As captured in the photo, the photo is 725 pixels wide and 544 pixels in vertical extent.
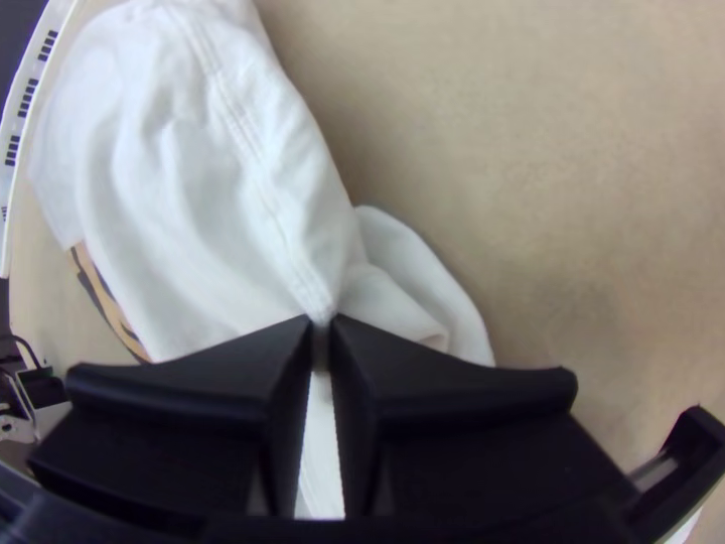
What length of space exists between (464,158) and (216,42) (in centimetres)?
11.8

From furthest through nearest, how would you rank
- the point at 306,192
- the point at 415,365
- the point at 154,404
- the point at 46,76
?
the point at 46,76, the point at 306,192, the point at 415,365, the point at 154,404

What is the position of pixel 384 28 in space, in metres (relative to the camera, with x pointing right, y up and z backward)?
(0.014, 0.116, -0.137)

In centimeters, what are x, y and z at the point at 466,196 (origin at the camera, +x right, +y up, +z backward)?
(4.3, 3.0, -13.6)

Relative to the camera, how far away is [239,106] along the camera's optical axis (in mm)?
115

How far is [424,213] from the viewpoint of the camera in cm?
14.2

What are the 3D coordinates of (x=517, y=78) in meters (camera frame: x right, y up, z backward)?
(0.070, 0.081, -0.122)

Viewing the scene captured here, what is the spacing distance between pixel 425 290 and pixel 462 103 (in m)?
0.08

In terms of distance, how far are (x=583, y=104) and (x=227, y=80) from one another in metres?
0.15

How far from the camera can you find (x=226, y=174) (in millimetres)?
117

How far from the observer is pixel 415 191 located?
142 mm

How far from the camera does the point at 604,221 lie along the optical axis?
0.386 feet

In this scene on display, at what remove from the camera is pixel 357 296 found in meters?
0.12

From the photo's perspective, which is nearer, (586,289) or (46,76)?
(586,289)

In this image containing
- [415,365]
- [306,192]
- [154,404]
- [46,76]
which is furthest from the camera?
[46,76]

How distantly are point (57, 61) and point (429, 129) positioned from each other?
493 millimetres

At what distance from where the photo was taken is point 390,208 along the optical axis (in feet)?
0.48

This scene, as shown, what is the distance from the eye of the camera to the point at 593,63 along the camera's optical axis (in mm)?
109

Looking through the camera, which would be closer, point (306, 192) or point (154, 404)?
point (154, 404)

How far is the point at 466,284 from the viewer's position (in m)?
0.14

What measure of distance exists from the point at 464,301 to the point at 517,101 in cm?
8.7

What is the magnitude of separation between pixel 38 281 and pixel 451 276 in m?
0.45
